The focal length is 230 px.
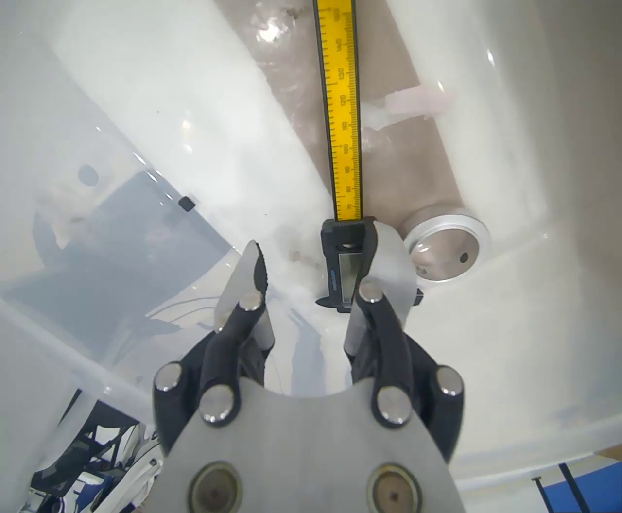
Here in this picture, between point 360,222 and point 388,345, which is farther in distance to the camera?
point 360,222

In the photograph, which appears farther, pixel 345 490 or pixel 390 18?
pixel 390 18

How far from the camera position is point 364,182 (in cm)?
12.4

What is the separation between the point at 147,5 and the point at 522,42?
16.0 centimetres

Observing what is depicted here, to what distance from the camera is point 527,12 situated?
78 mm

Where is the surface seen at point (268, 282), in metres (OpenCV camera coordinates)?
(-0.031, 0.027, 0.172)

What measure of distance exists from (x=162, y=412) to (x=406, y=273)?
0.306 feet

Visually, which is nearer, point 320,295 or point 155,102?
point 155,102

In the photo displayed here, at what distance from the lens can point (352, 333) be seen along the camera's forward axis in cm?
8.6

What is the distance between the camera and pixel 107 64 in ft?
0.341

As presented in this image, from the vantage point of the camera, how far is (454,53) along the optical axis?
0.091m

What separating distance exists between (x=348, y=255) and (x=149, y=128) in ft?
0.422

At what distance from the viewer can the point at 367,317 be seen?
80 millimetres

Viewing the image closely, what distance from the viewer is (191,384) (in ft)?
0.218

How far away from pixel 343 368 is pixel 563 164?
0.217 meters

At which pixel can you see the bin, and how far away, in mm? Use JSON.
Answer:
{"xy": [509, 145], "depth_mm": 107}

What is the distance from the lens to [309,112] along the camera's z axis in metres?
0.109

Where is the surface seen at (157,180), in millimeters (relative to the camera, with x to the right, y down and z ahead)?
(-91, -39, 135)
